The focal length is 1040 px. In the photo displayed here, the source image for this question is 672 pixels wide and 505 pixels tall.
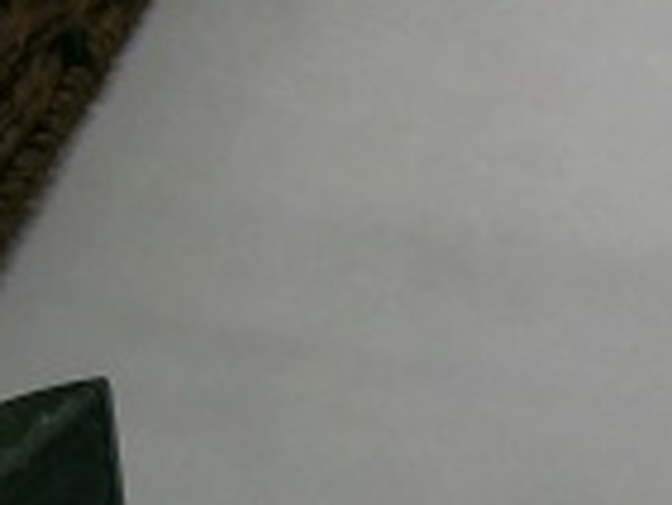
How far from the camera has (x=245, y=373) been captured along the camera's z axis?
0.602ft

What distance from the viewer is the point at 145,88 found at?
0.779 ft

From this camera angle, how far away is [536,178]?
21.3 cm

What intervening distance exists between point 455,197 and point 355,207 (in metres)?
0.02

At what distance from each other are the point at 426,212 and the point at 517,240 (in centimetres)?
1.9

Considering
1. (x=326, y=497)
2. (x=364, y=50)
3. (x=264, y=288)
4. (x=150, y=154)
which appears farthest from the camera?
(x=364, y=50)

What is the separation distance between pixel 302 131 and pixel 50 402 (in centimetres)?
14.8

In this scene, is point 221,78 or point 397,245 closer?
point 397,245

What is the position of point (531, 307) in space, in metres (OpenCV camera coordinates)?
(0.037, 0.010, 0.190)

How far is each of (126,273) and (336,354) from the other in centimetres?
4.4

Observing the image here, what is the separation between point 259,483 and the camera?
0.17 meters

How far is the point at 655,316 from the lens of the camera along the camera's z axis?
0.613 feet

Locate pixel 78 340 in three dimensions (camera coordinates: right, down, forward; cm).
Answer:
(-4.4, 1.6, 19.0)

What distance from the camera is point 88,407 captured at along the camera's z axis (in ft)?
0.28

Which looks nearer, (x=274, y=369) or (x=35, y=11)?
(x=274, y=369)

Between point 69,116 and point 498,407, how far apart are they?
106 millimetres

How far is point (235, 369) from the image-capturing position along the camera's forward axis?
0.606 ft

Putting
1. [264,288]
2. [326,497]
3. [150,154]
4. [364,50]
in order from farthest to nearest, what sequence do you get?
[364,50], [150,154], [264,288], [326,497]

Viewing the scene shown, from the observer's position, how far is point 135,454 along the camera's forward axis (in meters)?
0.17

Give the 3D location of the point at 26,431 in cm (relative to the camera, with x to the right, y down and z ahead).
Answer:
(-2.2, 1.3, 7.9)

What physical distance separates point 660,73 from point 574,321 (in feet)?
0.26

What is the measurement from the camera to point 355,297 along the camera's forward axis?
19.4 centimetres
